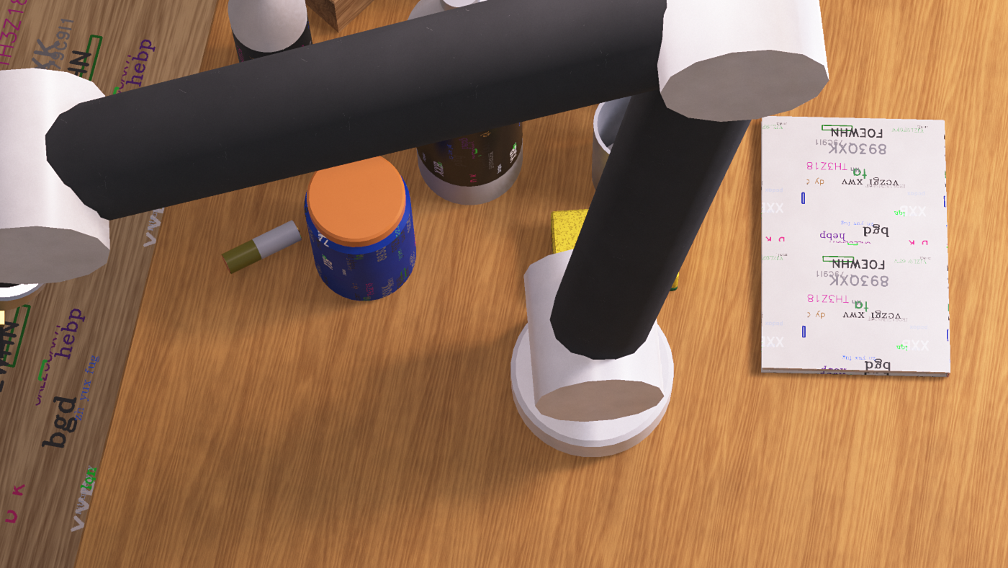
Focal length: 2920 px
The vector from the spot at pixel (208,203) to the battery at pixel (261,246) has a length of 0.07 m.
Out of the spot at pixel (663,251) and the book at pixel (854,246), the one further from the camera is the book at pixel (854,246).
The battery at pixel (261,246) lies at roughly 2.40 m from the camera.
Measured point to point, the jar at pixel (361,228) and the book at pixel (854,246) are 0.41 m apart.
Between the spot at pixel (240,71) and the jar at pixel (361,228), the one closer to the camera is the spot at pixel (240,71).
